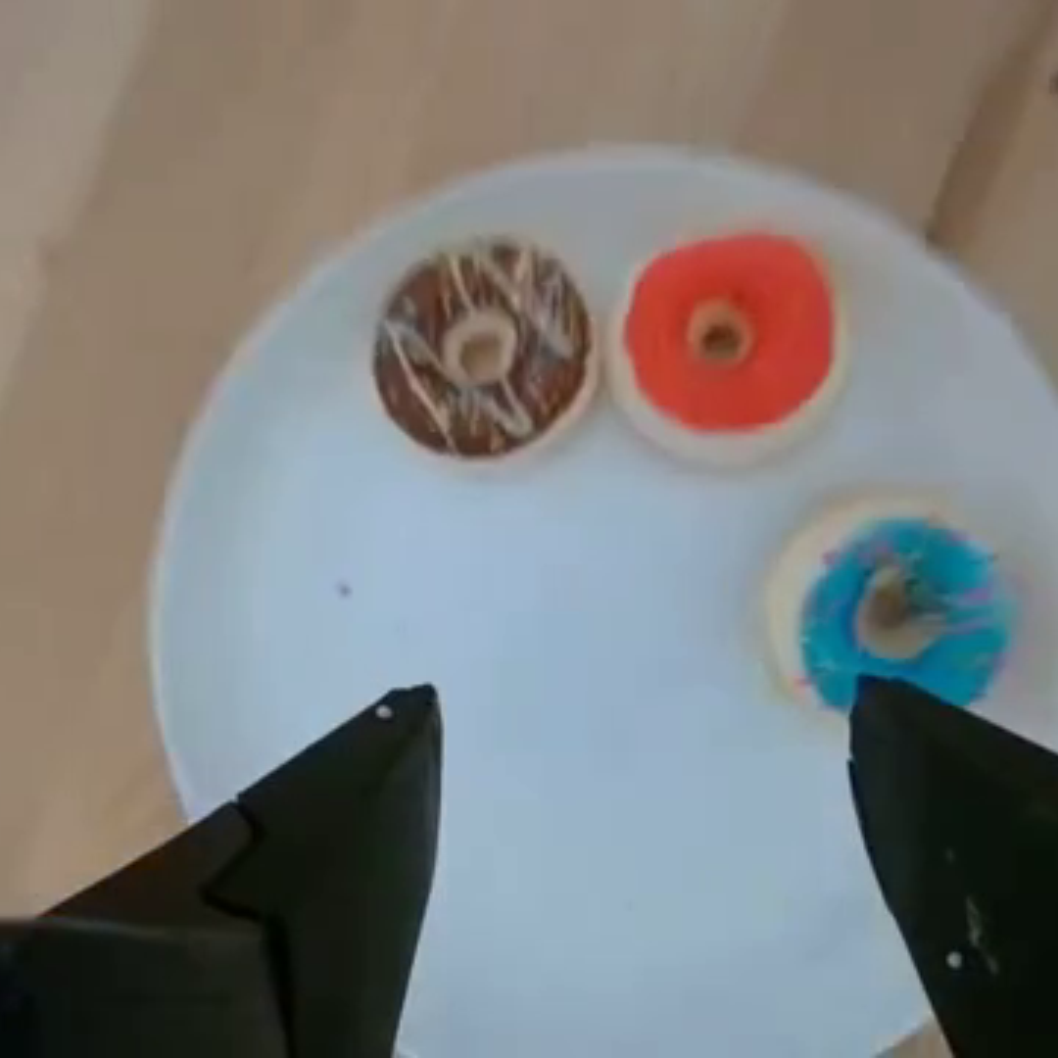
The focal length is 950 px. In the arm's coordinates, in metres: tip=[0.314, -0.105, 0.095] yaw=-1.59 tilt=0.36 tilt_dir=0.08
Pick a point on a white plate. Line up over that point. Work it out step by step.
White plate: pixel (333, 589)
Going straight down, the gripper lands at: (614, 628)
Offset right in the image ≈ -0.063 m
Offset up in the image ≈ 0.010 m
Image right, in the arm's axes = (cos(yaw), sin(yaw)) = (cos(-1.59), sin(-1.59)) = (-0.019, -1.000)
Image up, in the arm's axes = (-sin(yaw), cos(yaw)) = (1.000, -0.019)
Move = offset right * image right + offset up * image up = -0.063 * (-0.019, -1.000) + 0.010 * (1.000, -0.019) = (0.011, 0.063) m
Target = tip + move = (0.314, -0.105) + (0.011, 0.063) = (0.325, -0.042) m
Length of the move = sqrt(0.011^2 + 0.063^2) = 0.064 m
Lined up already (within 0.02 m)? 0.064 >= 0.02, so no
